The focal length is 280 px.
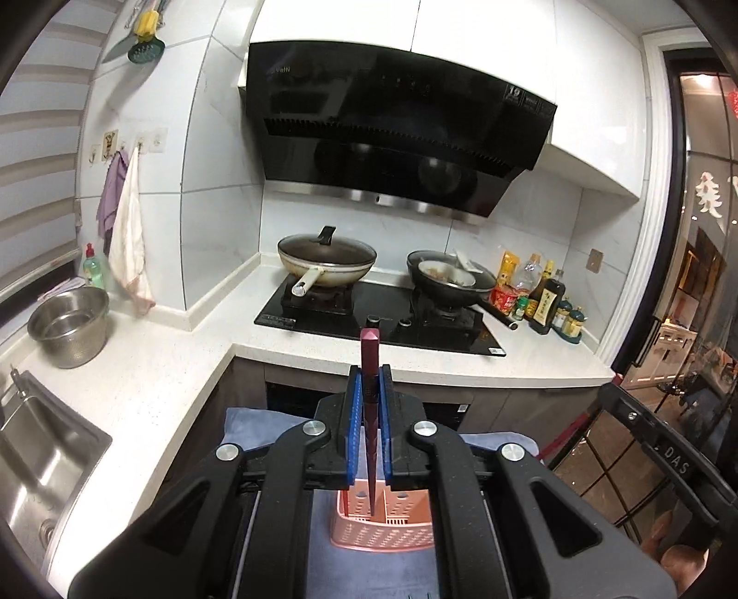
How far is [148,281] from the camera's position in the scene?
1.903ft

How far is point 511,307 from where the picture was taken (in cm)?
107.3

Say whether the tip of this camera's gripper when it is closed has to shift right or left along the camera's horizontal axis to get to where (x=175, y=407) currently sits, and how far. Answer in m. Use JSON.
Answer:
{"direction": "left", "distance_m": 0.367}

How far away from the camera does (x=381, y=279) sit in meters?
1.178

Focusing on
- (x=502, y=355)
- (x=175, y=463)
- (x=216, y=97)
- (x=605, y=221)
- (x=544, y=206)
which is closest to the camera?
(x=175, y=463)

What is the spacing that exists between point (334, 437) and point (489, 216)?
1211mm

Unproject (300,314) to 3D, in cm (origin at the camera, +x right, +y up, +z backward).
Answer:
(-20.3, -4.7, -81.8)

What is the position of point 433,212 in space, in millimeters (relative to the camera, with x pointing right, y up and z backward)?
(245, 333, -1041)

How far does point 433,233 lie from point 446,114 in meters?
0.548

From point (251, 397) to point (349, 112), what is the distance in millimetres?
848

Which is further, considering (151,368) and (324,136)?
(324,136)

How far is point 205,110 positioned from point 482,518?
2.549ft

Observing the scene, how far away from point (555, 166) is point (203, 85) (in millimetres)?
1213

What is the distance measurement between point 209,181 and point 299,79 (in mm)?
365

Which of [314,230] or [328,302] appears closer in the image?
[328,302]

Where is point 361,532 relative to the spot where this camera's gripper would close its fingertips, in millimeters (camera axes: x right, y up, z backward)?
(-10, -264, -140)

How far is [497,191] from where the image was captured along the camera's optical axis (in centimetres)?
90.8

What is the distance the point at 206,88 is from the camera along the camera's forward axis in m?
0.440

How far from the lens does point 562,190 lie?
3.386ft

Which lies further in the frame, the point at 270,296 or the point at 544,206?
the point at 544,206

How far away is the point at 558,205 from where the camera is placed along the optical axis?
1.063 metres

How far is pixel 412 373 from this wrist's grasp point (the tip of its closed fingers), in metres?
0.581

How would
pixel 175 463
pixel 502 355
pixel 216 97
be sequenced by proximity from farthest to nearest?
pixel 502 355, pixel 216 97, pixel 175 463

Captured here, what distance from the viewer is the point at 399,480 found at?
0.213 feet

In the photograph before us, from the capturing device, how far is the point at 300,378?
69.7 cm

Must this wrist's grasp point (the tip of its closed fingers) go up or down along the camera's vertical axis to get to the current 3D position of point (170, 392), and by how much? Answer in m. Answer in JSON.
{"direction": "down", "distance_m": 0.153}

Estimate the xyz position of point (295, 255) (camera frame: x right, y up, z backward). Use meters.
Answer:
(-0.215, 0.126, -0.795)
